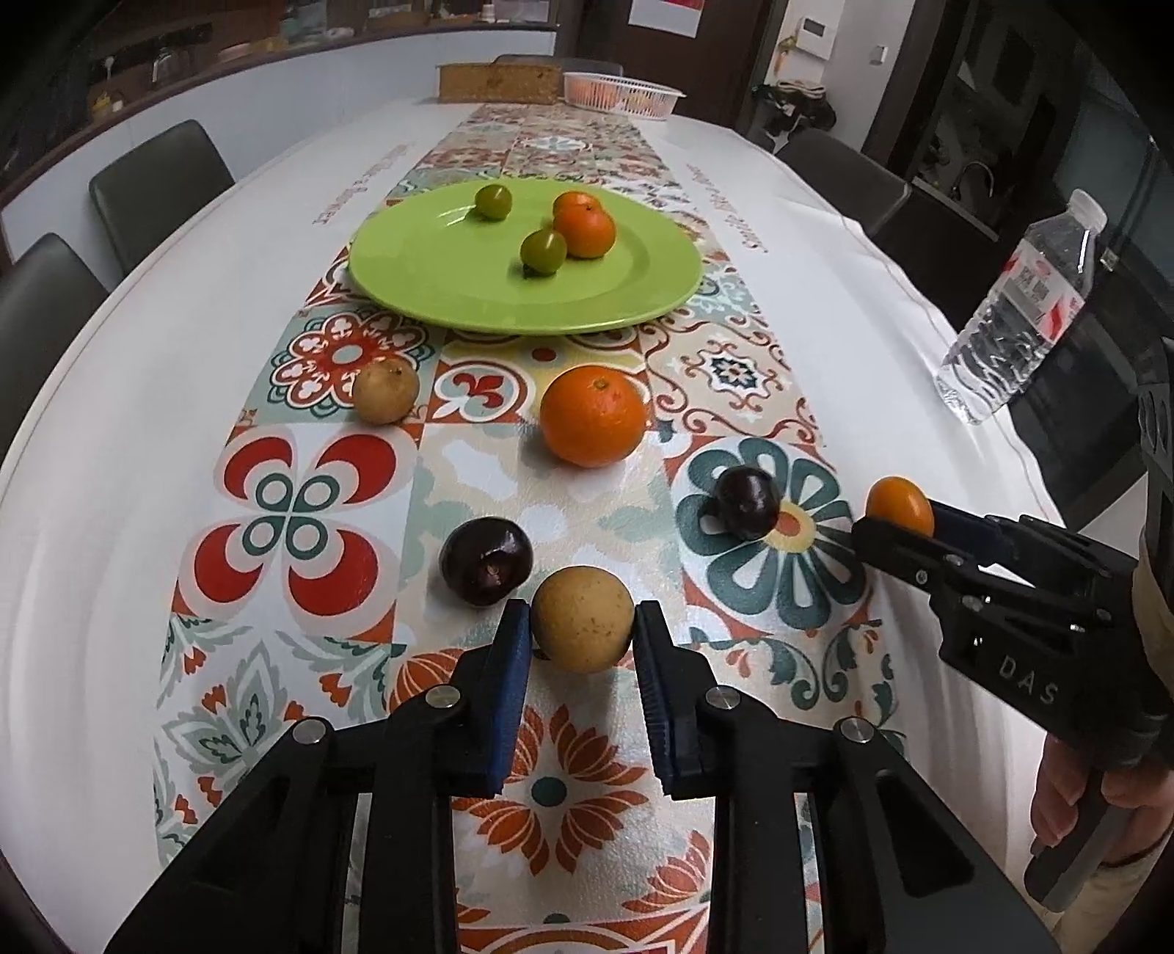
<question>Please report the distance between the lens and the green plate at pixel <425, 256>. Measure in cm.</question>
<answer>It's about 23.9 centimeters away.</answer>
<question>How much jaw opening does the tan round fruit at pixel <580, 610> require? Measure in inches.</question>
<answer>I'd say 1.0 inches.</answer>
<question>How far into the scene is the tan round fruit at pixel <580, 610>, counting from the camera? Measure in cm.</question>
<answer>Approximately 10.6 centimeters.</answer>
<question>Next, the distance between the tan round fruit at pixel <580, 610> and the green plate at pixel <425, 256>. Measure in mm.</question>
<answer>It comes to 241 millimeters.</answer>
